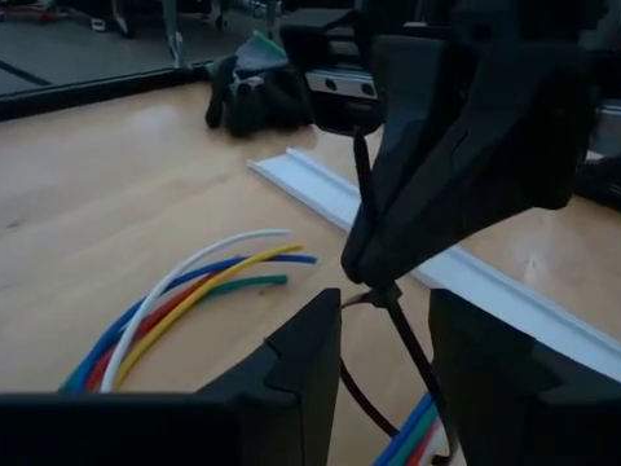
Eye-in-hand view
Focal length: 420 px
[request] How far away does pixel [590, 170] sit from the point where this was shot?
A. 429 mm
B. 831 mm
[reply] A
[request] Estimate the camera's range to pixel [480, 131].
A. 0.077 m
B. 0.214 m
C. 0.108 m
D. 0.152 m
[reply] C
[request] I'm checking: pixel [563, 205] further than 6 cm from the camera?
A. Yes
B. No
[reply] A
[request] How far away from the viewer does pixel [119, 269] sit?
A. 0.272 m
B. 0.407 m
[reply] A
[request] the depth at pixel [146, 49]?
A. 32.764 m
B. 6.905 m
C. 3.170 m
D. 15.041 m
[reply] C
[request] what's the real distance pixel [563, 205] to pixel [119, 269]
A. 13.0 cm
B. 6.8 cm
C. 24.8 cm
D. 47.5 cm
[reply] C
